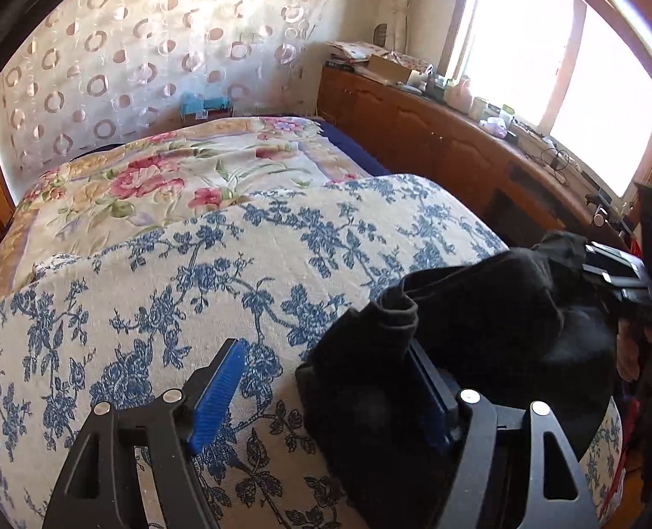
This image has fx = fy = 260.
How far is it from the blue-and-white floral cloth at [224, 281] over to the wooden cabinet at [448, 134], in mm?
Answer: Around 1307 millimeters.
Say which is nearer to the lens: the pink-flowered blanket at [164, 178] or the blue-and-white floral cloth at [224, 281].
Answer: The blue-and-white floral cloth.
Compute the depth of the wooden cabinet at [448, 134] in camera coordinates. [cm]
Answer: Around 107.9 centimeters.
